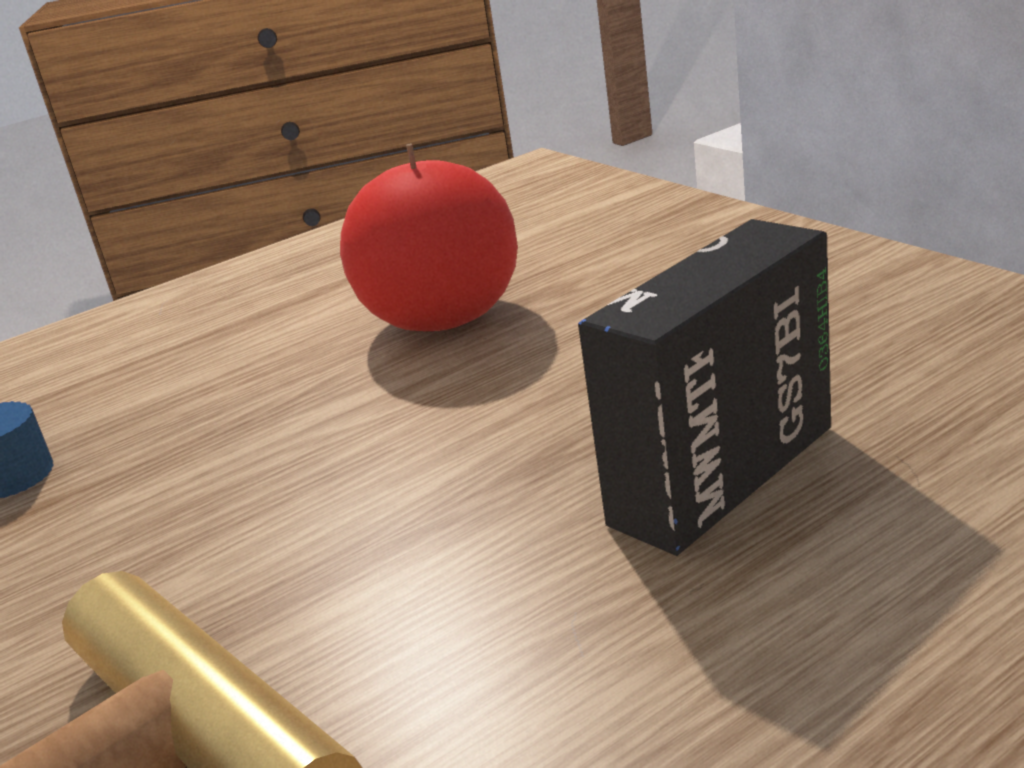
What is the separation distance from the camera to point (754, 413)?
34.7 cm

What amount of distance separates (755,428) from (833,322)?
12.2 cm

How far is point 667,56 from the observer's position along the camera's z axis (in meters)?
3.777

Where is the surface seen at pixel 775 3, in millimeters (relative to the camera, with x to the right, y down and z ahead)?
(175, -253, 758)

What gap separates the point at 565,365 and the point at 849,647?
190 millimetres

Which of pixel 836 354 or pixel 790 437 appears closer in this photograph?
pixel 790 437

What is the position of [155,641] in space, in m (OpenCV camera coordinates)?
(-0.093, 0.067, 0.296)

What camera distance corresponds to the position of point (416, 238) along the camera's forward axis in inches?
17.99

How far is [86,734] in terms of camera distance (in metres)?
0.271

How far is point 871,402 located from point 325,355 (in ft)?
0.756

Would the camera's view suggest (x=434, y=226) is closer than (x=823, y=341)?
No

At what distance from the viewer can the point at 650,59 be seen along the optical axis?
3.776 metres

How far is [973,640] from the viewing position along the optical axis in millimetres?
289

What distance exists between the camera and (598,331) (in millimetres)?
317

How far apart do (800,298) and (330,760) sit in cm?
19.5

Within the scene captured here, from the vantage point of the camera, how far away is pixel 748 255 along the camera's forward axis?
34.3cm

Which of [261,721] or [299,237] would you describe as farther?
[299,237]
